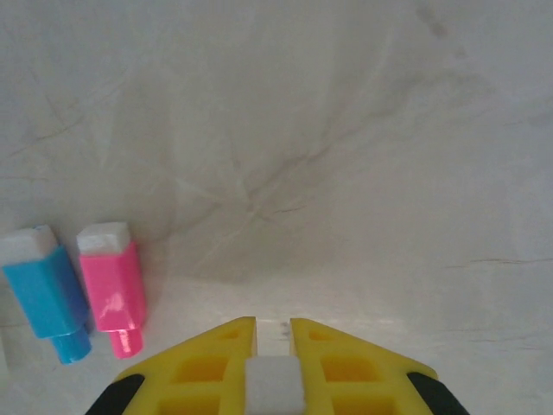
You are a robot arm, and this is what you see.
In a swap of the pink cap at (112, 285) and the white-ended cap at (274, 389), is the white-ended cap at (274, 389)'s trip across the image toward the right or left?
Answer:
Left
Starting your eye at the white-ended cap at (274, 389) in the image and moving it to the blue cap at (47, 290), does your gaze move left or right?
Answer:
Left
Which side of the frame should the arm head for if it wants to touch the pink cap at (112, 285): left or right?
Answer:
Left
